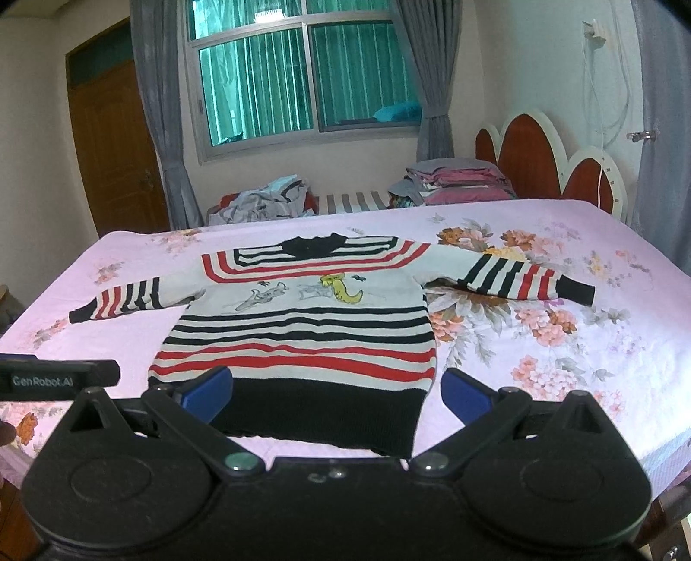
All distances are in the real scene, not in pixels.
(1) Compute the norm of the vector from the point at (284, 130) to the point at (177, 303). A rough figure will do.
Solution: Approximately 1.9 m.
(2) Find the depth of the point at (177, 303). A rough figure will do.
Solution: Approximately 0.6 m.
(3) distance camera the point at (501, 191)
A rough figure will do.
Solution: Approximately 1.3 m.
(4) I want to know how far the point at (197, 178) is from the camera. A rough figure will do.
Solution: Approximately 2.1 m.
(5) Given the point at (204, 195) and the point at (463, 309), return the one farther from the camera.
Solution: The point at (204, 195).
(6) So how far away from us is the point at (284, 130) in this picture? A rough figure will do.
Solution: Approximately 2.1 m.
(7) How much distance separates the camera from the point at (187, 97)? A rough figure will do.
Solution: Approximately 1.8 m.
